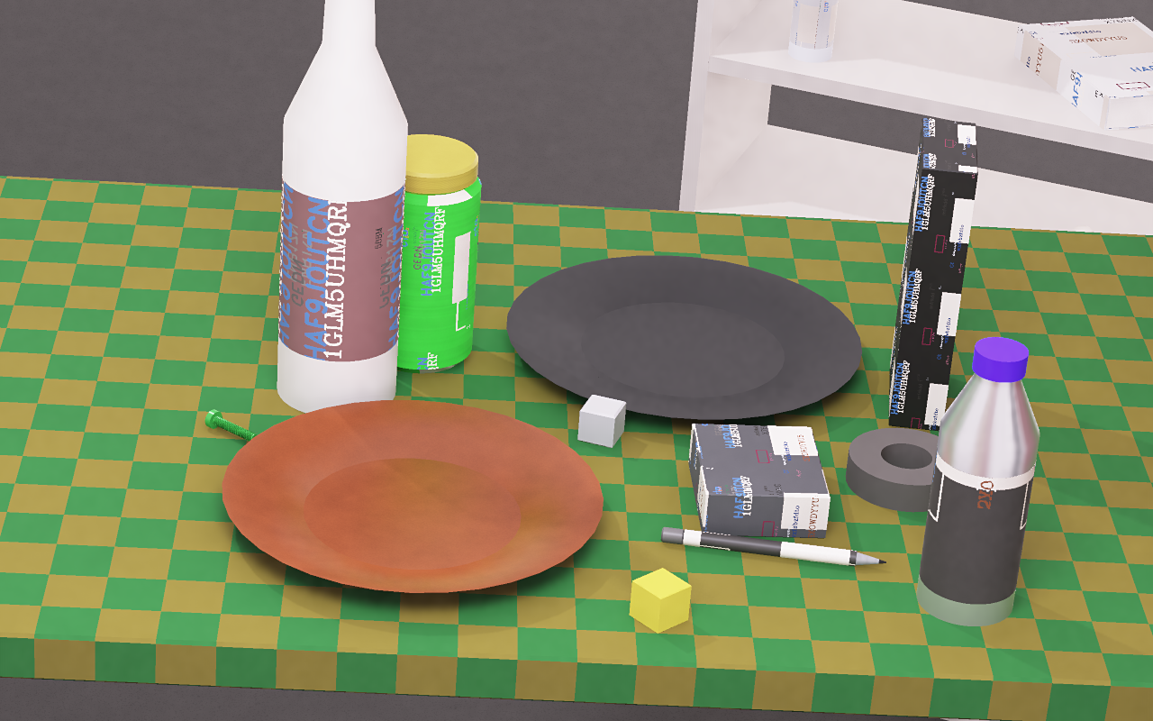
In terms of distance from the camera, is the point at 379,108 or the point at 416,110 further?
the point at 416,110

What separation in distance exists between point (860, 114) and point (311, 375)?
2993mm

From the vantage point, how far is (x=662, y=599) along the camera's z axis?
1709 millimetres

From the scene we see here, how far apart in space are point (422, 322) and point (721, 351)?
0.209m

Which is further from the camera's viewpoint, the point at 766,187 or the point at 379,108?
the point at 766,187

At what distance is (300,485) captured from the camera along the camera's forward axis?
1.826m

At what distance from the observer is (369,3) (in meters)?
1.819

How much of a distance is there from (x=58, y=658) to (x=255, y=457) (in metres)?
0.206

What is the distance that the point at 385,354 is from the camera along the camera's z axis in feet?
6.276

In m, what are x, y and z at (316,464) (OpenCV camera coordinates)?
(-0.158, 0.063, 1.847)

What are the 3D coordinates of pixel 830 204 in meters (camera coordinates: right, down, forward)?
(0.267, -0.164, 3.196)

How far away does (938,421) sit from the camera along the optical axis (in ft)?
6.398

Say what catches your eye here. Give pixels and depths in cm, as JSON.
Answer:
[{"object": "bottle", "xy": [980, 492], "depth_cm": 170.8}, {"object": "jar", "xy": [438, 254], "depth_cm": 193.1}]

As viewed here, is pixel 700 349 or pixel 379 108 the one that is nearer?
pixel 379 108

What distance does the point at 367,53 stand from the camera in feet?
6.008

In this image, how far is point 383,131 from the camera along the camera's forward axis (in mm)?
1839

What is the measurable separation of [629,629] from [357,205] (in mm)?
322

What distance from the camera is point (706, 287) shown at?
209.5 centimetres
